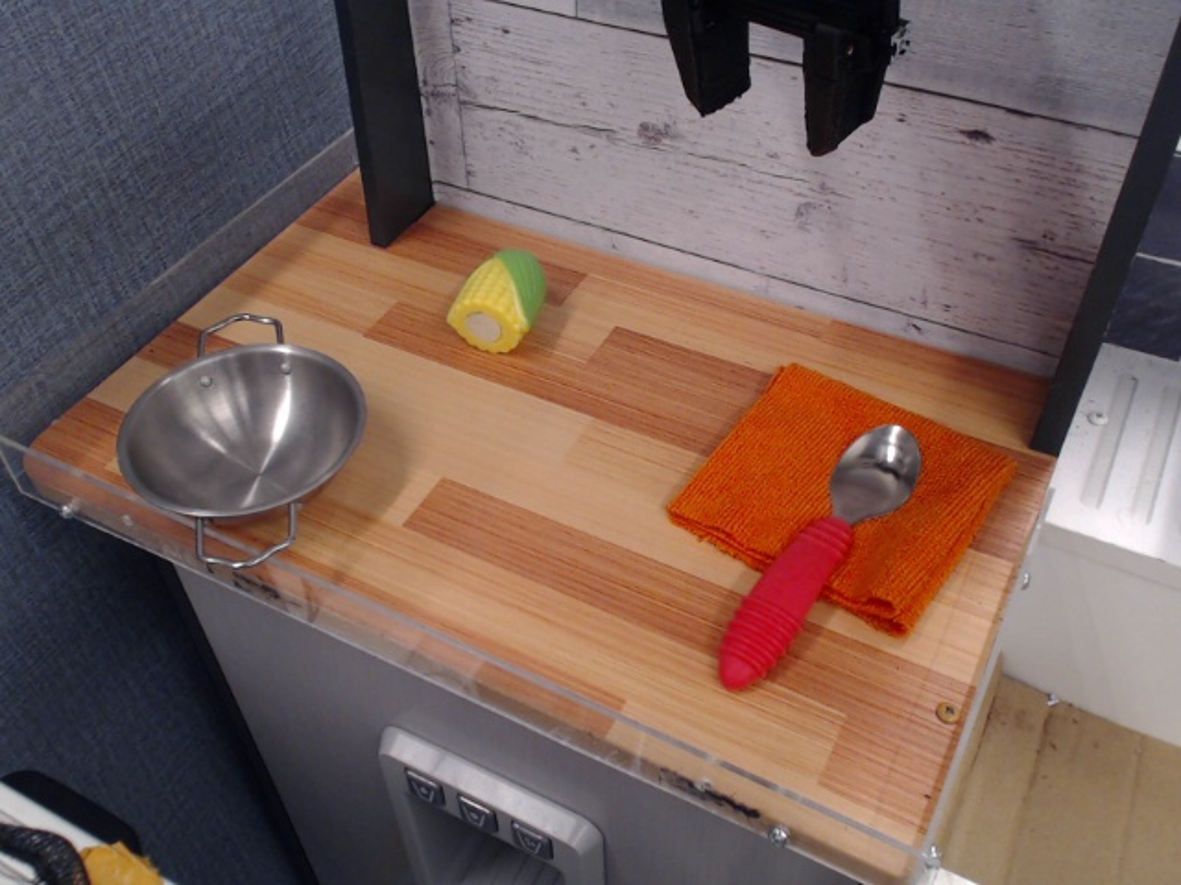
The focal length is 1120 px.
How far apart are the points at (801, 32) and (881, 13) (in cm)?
3.2
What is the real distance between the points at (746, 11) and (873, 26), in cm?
5.0
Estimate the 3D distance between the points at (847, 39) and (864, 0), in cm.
1.2
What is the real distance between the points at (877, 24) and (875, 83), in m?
0.034
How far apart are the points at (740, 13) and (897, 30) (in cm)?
5.9
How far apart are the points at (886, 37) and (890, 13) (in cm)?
0.7
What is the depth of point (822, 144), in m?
0.386
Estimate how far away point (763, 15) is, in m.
0.378
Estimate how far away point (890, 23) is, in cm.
34.9
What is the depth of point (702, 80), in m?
0.411
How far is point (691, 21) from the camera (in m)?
0.393
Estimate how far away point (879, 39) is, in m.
0.350
